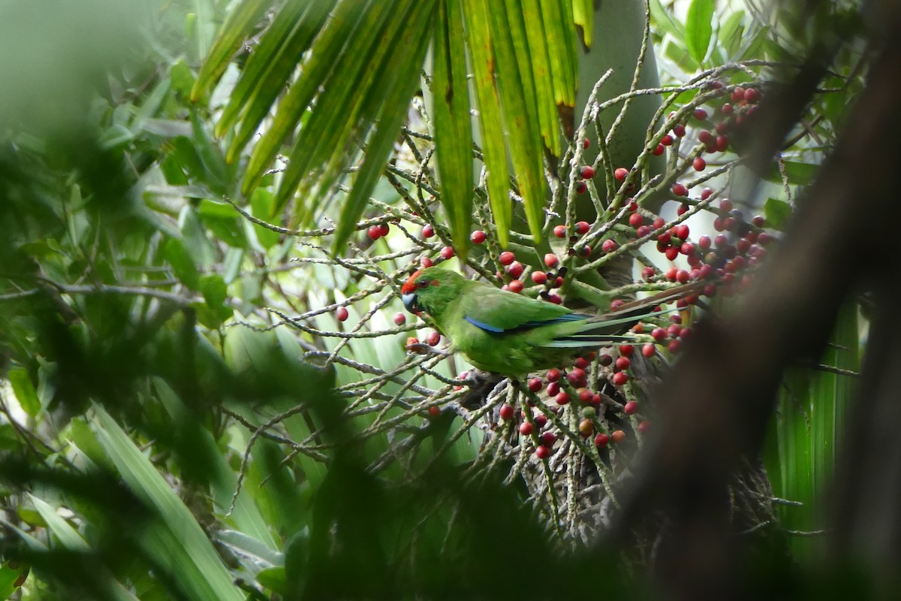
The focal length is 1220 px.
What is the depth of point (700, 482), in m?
0.514
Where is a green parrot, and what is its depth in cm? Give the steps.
Pixel: (512, 321)
Opposite edges: (404, 304), (622, 339)
Size in pixels = sqrt((622 - 404)**2 + (339 - 304)**2) = 221 px
Physical size ~ 20.0 cm
Depth = focal length * physical size / size in pixels = 1220 * 20.0 / 221 = 110.4 cm
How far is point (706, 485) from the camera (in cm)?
51.3
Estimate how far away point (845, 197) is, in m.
0.519
